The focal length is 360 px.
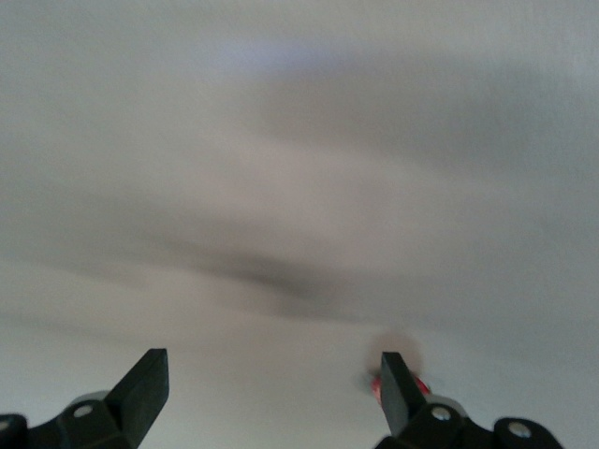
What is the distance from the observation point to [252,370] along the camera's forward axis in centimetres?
23.9

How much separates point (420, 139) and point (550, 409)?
21.4 centimetres

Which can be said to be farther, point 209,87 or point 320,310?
point 320,310

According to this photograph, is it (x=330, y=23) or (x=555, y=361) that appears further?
(x=555, y=361)

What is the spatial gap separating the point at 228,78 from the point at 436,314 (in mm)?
166

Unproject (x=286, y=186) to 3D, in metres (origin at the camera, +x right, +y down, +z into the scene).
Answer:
(-0.007, -0.019, 0.174)

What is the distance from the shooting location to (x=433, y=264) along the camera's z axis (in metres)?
0.191

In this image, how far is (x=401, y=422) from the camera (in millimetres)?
118

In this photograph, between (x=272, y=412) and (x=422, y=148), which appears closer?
(x=422, y=148)

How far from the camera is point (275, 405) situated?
0.256 meters

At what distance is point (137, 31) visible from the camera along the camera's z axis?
0.476 feet

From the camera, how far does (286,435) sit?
0.272 meters

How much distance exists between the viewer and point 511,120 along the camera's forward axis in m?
0.153

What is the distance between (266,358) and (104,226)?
0.125m

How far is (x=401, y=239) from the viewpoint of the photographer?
0.607 feet

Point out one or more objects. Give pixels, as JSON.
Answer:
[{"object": "strawberry", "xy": [423, 385]}]

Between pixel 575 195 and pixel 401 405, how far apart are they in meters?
0.130

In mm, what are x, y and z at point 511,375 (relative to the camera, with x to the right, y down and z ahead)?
(133, 95, 228)
